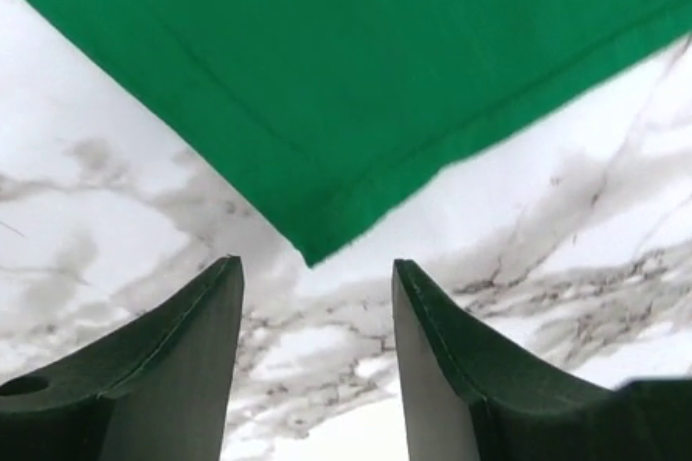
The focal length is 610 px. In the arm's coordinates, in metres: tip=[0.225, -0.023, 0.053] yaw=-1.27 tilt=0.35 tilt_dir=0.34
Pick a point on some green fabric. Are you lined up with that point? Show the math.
Green fabric: pixel (346, 0)
Spot straight below the gripper: (323, 190)
Error right in the image ≈ 0.007 m
Error up in the image ≈ 0.057 m
Image right, in the arm's axes = (cos(yaw), sin(yaw)) = (cos(-1.27), sin(-1.27)) = (0.296, -0.955)
Image up, in the arm's axes = (-sin(yaw), cos(yaw)) = (0.955, 0.296)
Move = error right × image right + error up × image up = 0.007 × (0.296, -0.955) + 0.057 × (0.955, 0.296) = (0.057, 0.010) m
New position = tip + move = (0.225, -0.023) + (0.057, 0.010) = (0.282, -0.013) m
Distance to move = √(0.057² + 0.010²) = 0.058 m
Lined up (within 0.02 m)? 0.058 ≥ 0.02, so no
